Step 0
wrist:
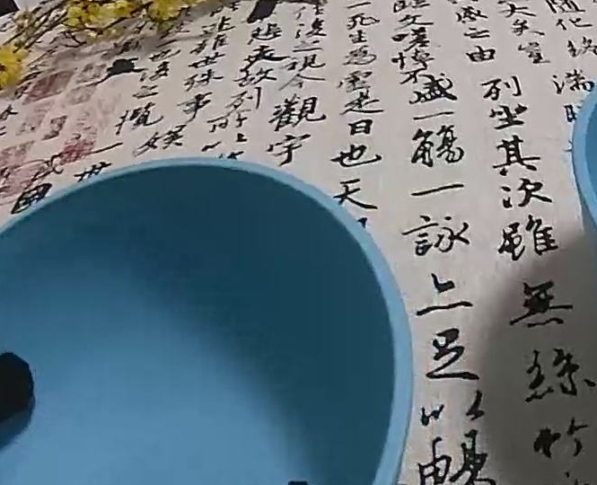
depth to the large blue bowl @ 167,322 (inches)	7.5
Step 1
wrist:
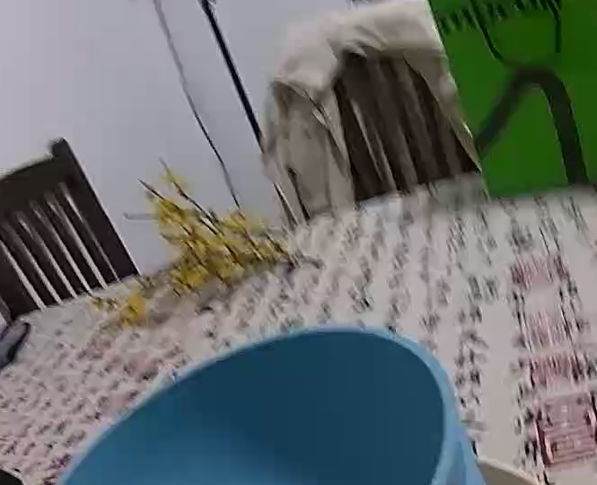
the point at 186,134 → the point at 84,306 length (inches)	50.2
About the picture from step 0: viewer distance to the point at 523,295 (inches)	8.8
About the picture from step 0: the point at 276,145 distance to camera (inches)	12.7
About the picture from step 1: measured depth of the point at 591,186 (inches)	26.1
